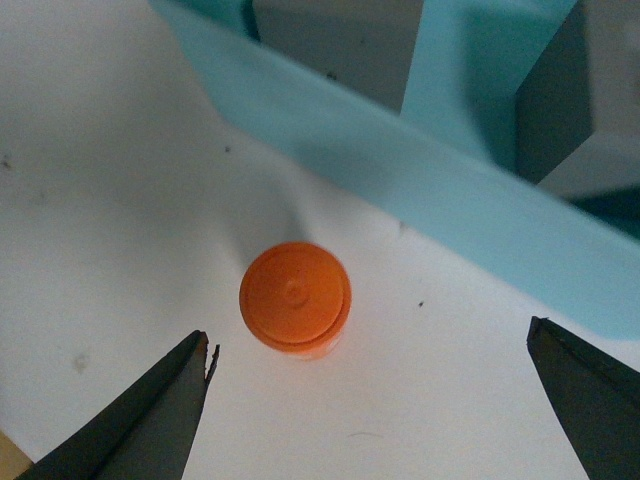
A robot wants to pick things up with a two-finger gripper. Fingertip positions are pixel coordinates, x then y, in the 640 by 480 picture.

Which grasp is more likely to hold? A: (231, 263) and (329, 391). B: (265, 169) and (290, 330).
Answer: A

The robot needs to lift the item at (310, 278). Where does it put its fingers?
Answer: [[231, 334], [366, 281]]

